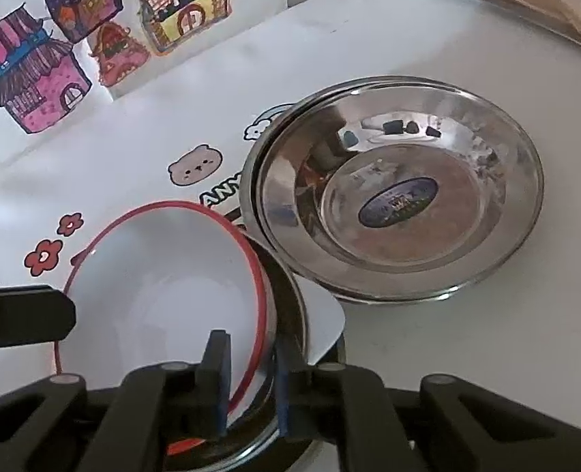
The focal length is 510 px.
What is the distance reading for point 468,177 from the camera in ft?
0.932

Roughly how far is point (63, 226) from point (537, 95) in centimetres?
35.9

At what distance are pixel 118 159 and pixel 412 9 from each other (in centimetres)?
29.1

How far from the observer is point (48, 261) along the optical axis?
0.326 meters

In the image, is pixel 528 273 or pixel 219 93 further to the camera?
pixel 219 93

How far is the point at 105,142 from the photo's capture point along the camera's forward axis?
1.282 ft

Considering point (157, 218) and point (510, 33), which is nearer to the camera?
point (157, 218)

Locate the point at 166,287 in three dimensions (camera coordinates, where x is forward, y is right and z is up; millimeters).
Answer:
(169, -42, -18)

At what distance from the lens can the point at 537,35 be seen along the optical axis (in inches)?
14.42

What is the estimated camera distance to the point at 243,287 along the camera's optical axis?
151 millimetres

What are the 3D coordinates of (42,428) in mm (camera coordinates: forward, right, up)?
(66, -37, -30)

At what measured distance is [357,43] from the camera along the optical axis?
1.325 ft

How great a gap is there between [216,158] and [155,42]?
14.4 centimetres

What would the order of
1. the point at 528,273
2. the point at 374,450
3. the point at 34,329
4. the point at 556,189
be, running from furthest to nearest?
the point at 556,189 → the point at 528,273 → the point at 34,329 → the point at 374,450

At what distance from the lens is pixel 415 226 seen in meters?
0.276

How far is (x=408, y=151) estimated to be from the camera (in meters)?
0.306

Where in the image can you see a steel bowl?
(286, 316)

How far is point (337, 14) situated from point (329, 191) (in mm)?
226
